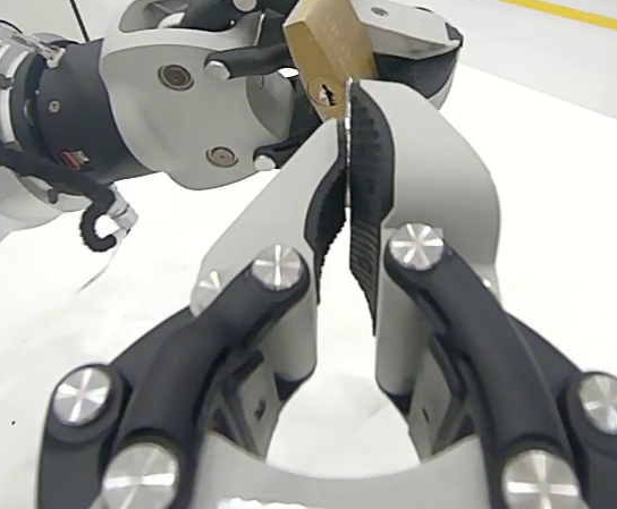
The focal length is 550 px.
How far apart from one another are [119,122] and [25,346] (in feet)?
0.88

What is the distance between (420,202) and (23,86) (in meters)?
0.18

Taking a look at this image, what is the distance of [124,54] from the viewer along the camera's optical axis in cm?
18.8

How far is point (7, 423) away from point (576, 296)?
0.38 m

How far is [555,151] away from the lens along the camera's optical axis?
44.5cm

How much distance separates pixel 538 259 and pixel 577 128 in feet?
0.51

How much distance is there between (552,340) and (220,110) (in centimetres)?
25.6

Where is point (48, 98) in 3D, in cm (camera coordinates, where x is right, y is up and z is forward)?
(-10.5, 6.3, 21.1)

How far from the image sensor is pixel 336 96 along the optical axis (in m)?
0.17

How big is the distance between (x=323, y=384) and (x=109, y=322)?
0.546 feet

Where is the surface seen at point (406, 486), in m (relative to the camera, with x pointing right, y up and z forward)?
(0.012, -0.027, 0.071)

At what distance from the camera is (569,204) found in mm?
408

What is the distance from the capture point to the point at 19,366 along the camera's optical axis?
0.41 metres

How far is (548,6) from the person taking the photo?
2112mm

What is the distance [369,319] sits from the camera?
37.7 centimetres

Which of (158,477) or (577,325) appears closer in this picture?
(158,477)

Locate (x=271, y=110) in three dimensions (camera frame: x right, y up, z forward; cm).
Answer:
(-1.3, 5.8, 20.7)

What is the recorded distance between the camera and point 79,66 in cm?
20.7

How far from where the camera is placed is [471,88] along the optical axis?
1.706ft
